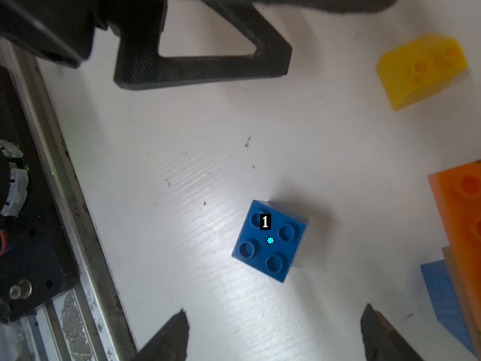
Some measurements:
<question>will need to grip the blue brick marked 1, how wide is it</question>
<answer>3.0 centimeters.</answer>
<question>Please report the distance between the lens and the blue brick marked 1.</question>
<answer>12.6 centimeters.</answer>
